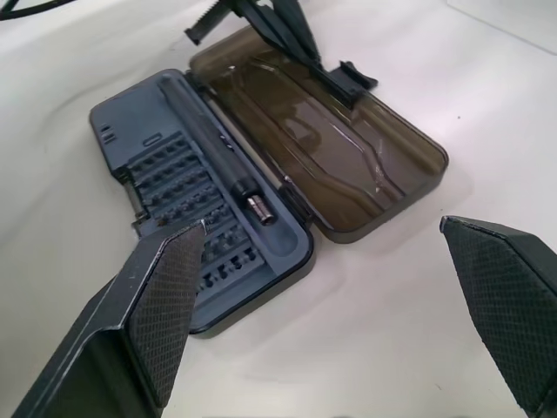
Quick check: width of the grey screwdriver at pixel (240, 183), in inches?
0.6 inches
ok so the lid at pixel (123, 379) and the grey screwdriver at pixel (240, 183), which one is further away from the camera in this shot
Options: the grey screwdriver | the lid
the grey screwdriver
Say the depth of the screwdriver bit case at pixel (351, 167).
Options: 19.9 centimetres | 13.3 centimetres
19.9 centimetres
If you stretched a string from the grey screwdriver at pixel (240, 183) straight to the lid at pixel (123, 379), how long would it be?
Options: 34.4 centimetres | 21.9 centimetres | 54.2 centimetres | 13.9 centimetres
13.9 centimetres
